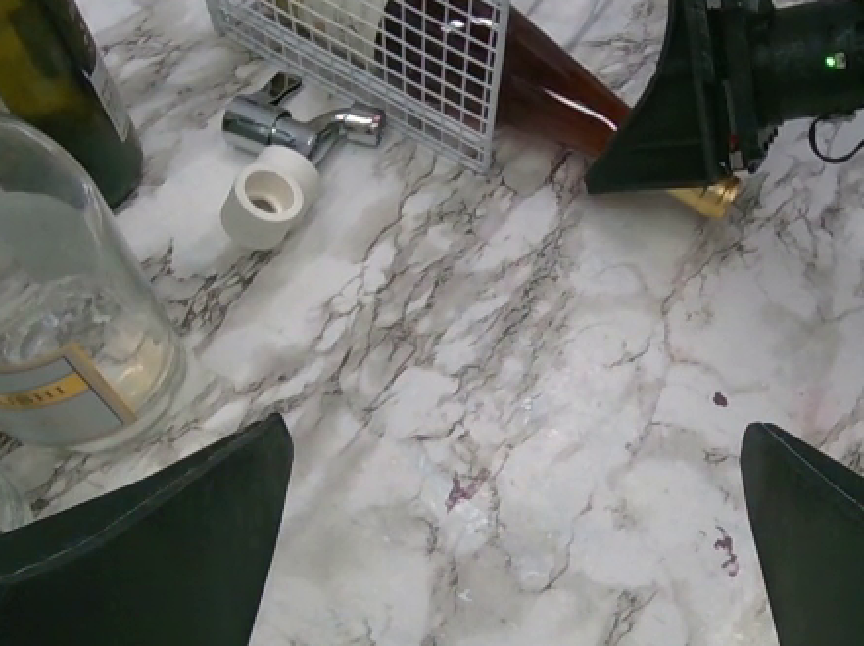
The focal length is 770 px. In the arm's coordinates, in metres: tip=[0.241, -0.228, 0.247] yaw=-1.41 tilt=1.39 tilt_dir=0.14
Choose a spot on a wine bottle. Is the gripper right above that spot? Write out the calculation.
Wine bottle: at (44, 329)
Spot straight below the gripper: (469, 634)
Gap right in the picture: about -0.159 m
Gap up in the picture: about 0.081 m
Picture right, in the arm's axes = (cos(yaw), sin(yaw)) = (cos(-1.41), sin(-1.41)) = (0.160, -0.987)
Picture up, in the arm's axes = (-sin(yaw), cos(yaw)) = (0.987, 0.160)
Move = gap right * picture right + gap up * picture up = -0.159 * (0.160, -0.987) + 0.081 * (0.987, 0.160) = (0.055, 0.170) m
Target = tip + move = (0.241, -0.228) + (0.055, 0.170) = (0.296, -0.058) m
Distance to move = sqrt(0.055^2 + 0.170^2) = 0.179 m
Lined up (within 0.02 m)? 0.179 >= 0.02, so no
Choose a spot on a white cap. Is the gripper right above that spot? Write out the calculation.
White cap: at (271, 198)
Spot straight below the gripper: (469, 634)
Gap right in the picture: about -0.114 m
Gap up in the picture: about 0.203 m
Picture right, in the arm's axes = (cos(yaw), sin(yaw)) = (cos(-1.41), sin(-1.41)) = (0.160, -0.987)
Picture up, in the arm's axes = (-sin(yaw), cos(yaw)) = (0.987, 0.160)
Move = gap right * picture right + gap up * picture up = -0.114 * (0.160, -0.987) + 0.203 * (0.987, 0.160) = (0.182, 0.145) m
Target = tip + move = (0.241, -0.228) + (0.182, 0.145) = (0.423, -0.083) m
Distance to move = sqrt(0.182^2 + 0.145^2) = 0.233 m
Lined up (within 0.02 m)? 0.233 >= 0.02, so no
